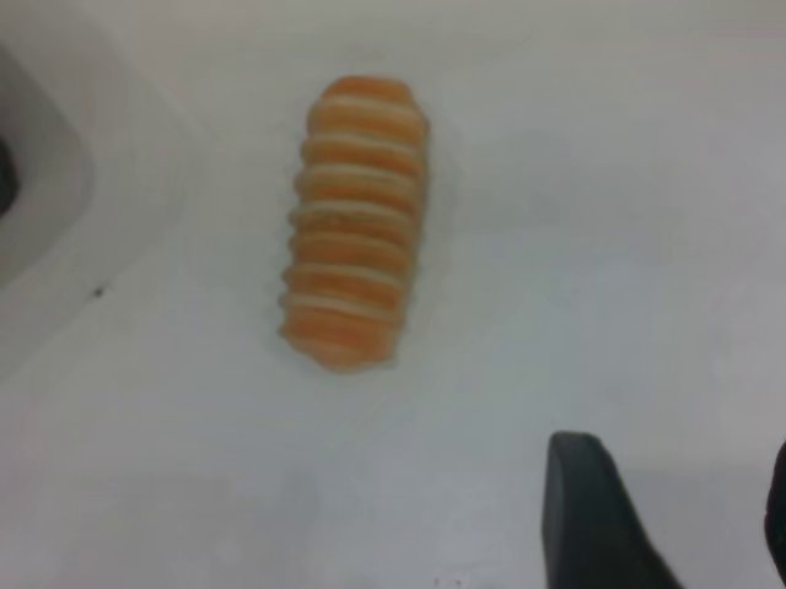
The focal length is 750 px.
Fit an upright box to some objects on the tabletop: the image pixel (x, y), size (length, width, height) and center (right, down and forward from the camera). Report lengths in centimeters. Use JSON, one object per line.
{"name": "orange striped bread", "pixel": [361, 183], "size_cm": [14.5, 5.9, 4.4], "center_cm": [-1.6, -3.4, 36.7]}

